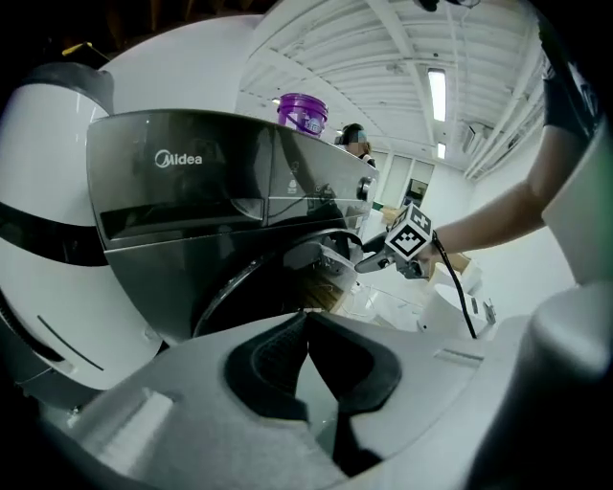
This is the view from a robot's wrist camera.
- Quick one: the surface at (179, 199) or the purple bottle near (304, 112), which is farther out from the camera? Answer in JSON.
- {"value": "purple bottle near (304, 112)"}
